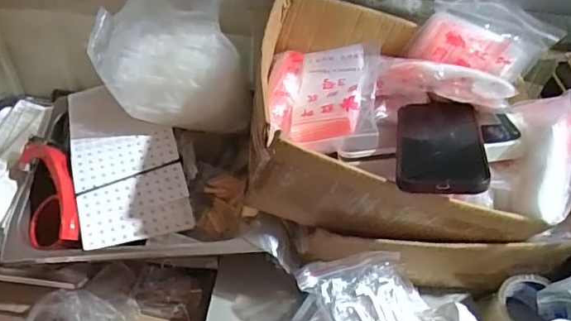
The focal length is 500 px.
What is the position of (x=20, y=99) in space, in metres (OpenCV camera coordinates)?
(-0.416, -0.095, 0.787)

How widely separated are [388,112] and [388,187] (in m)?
0.137

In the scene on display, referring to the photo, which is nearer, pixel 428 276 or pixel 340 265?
pixel 340 265

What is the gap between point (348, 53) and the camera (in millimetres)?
606

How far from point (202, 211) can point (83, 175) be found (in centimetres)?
14.8

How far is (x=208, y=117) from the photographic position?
0.645m

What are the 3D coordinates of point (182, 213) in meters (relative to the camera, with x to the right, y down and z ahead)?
(-0.123, 0.064, 0.601)

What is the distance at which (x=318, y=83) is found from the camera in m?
0.589

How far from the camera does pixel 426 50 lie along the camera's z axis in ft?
2.061

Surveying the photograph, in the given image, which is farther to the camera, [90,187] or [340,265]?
[90,187]

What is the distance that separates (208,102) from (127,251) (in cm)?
20.4

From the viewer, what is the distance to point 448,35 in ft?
1.961

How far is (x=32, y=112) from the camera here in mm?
766

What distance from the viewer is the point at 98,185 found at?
59.9 cm

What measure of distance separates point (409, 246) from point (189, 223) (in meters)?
0.256

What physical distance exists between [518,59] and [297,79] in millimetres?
266

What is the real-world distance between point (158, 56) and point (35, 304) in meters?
0.340

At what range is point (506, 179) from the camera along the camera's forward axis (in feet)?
1.700

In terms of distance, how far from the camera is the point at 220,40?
575 millimetres

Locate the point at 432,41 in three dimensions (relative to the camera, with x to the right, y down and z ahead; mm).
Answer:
(181, -146, 617)
